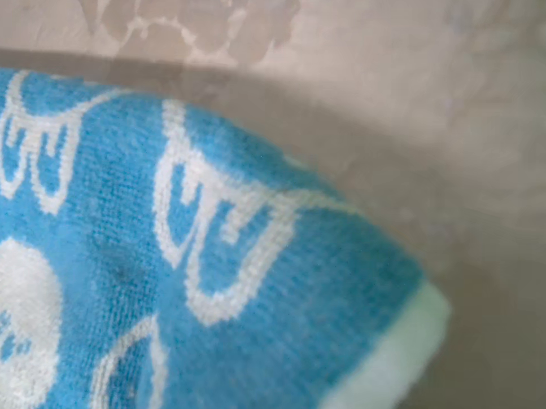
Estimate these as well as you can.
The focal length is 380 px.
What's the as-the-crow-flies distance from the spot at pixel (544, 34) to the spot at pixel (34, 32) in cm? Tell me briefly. roughly 15.2 centimetres
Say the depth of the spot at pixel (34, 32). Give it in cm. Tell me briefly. 13.6 centimetres.
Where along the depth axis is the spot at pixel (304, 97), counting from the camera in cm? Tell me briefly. The camera is 9.9 centimetres from the spot at pixel (304, 97).
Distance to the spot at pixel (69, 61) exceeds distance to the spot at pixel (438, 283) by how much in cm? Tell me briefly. by 4.2 centimetres
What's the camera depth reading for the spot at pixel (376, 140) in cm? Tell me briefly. Maybe 9.3 centimetres.
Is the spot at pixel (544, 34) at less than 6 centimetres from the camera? nope
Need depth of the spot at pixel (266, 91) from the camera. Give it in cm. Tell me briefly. That's 10.3 centimetres.
